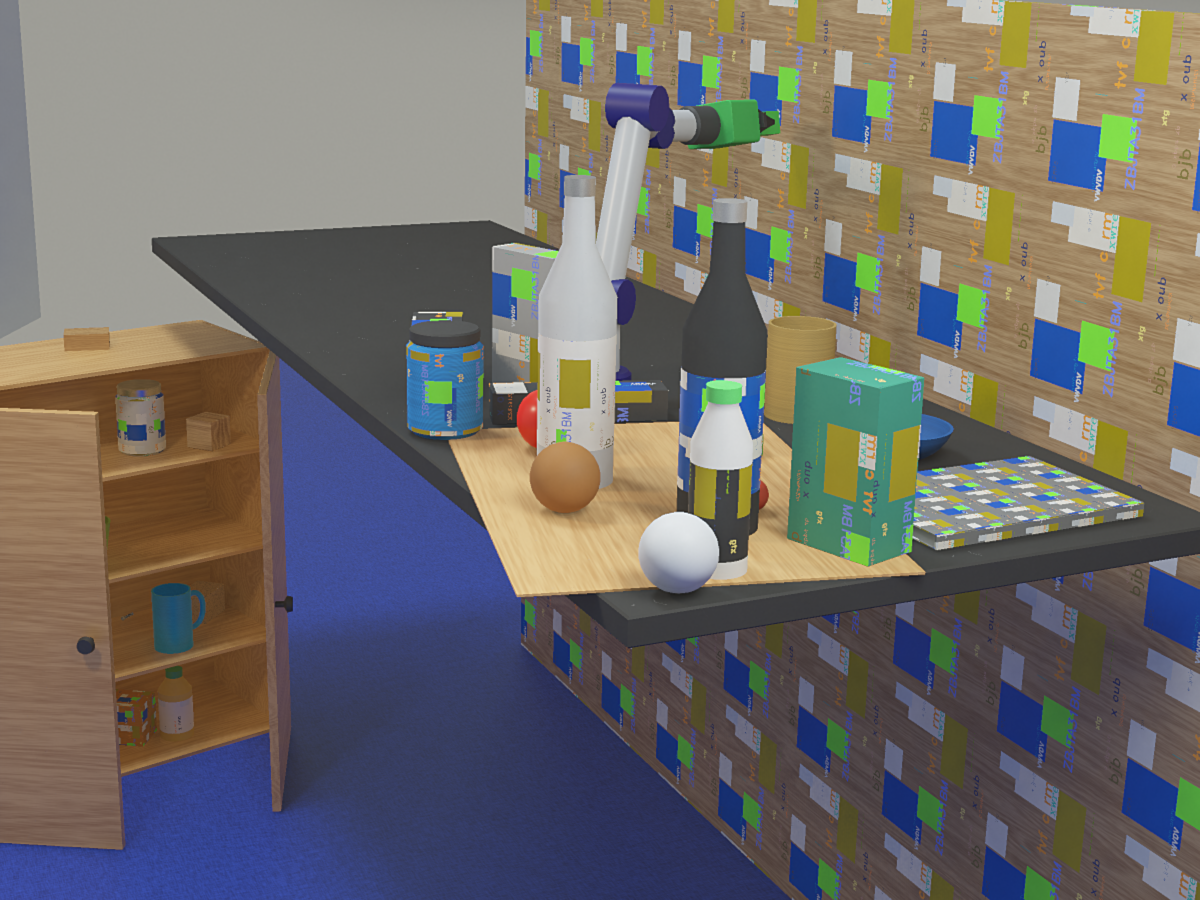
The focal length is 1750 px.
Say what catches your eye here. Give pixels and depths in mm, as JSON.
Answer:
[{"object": "mug", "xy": [790, 353], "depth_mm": 1949}, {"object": "book", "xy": [1009, 502], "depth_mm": 1657}]

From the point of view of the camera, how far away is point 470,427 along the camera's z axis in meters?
1.873

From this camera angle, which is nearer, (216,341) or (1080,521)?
(1080,521)

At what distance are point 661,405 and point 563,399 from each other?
29.9 cm

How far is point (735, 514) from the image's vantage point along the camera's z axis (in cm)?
146.8

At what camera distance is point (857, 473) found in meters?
1.508

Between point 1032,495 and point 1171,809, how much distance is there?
44.7cm

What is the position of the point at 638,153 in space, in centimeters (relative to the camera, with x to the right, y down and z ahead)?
(4.4, -34.1, 200.9)

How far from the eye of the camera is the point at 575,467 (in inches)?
63.32

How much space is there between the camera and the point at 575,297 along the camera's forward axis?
1656 millimetres

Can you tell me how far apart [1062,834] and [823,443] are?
2.561 ft

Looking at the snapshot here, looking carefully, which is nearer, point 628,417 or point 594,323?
point 594,323

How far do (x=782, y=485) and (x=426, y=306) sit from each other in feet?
3.099

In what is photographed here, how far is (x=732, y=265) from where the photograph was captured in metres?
1.531

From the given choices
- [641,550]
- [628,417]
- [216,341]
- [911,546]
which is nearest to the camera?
[641,550]

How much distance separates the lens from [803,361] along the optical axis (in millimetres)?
1948

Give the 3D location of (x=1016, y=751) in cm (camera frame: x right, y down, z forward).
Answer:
(50.6, 36.6, 212.2)

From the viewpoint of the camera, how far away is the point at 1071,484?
1717 millimetres
